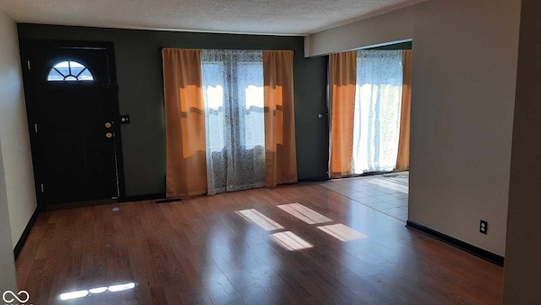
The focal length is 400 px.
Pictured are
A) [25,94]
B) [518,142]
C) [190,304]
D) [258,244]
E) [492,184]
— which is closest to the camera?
[518,142]

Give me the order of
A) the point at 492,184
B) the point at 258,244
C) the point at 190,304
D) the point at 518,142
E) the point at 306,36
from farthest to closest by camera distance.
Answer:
the point at 306,36
the point at 258,244
the point at 492,184
the point at 190,304
the point at 518,142

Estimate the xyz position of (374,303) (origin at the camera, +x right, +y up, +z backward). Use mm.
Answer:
(709, -1030, -2735)

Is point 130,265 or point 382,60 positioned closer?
point 130,265

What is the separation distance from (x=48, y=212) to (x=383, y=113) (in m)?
5.32

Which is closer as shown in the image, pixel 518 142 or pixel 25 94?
pixel 518 142

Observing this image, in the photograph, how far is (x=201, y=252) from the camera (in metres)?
3.74

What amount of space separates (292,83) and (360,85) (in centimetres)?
129

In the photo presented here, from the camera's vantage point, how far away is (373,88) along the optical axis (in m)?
6.87

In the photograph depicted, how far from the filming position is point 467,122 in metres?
3.51

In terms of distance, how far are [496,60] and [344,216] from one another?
2.36m

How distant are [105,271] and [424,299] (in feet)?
8.21

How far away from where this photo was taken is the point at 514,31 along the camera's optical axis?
3039 mm

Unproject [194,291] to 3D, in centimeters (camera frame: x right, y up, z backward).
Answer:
(-56, -102, -296)

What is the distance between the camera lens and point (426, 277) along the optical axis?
10.2 feet

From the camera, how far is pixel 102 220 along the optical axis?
475 centimetres

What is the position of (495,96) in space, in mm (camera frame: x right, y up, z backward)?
(1821, 451, -3239)

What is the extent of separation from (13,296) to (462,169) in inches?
135

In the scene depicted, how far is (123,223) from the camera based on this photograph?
15.2 feet

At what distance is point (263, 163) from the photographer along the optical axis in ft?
20.6

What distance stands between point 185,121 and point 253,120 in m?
1.03

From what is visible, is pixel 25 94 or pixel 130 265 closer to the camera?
pixel 130 265

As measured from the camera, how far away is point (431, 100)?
3.88m
